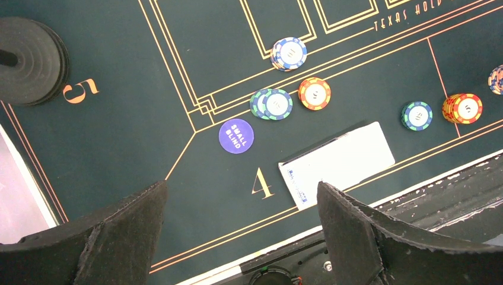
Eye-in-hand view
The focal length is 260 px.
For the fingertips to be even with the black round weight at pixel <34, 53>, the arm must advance 212 mm.
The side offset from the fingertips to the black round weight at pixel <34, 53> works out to 265 mm to the left.
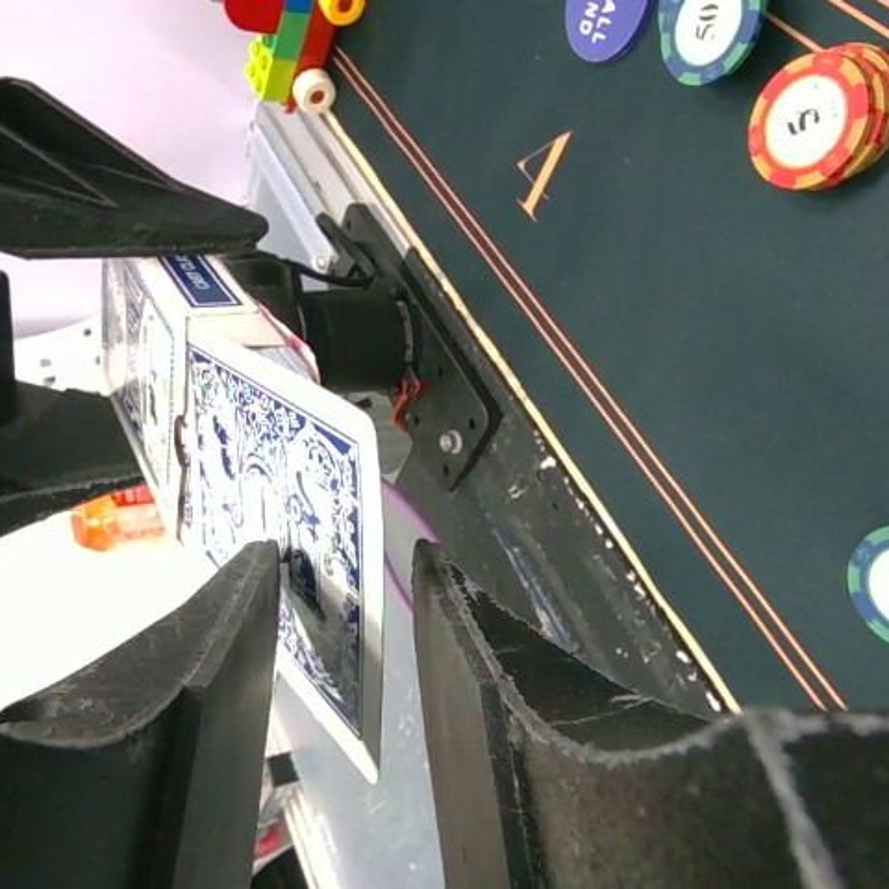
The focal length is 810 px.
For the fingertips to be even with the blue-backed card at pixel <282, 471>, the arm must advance 13 mm.
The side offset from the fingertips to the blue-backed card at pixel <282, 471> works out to 10 mm to the left.
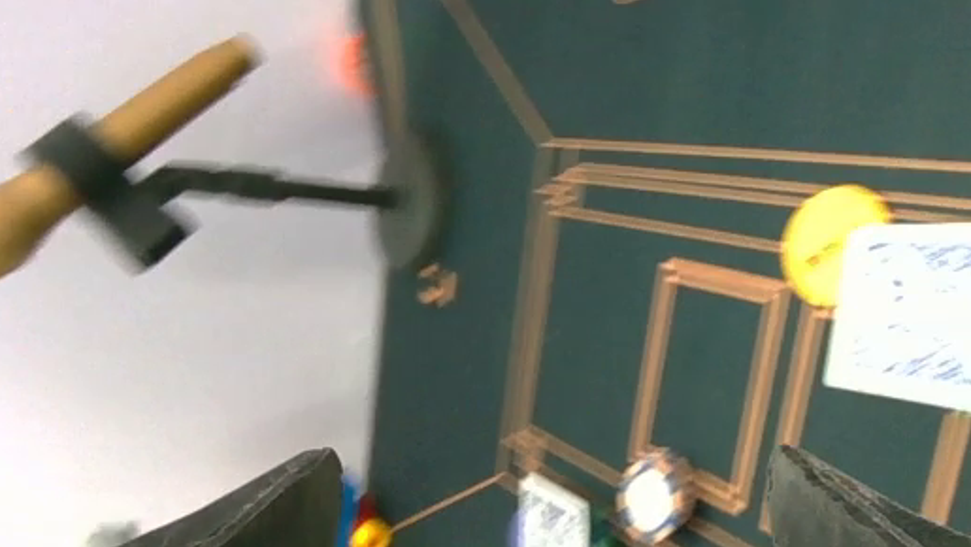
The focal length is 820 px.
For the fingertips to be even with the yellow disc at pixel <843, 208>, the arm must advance 192 mm.
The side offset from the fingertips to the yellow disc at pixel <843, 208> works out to 119 mm to the right.
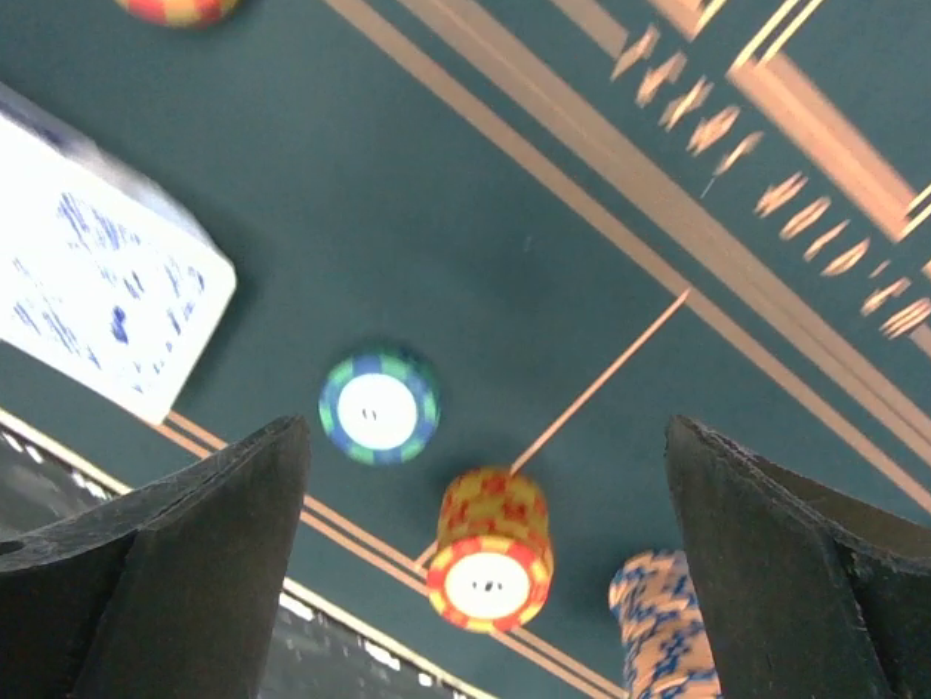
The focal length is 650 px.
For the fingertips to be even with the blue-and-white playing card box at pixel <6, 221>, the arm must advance 73 mm.
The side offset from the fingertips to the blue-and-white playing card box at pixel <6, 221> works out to 140 mm to the left.
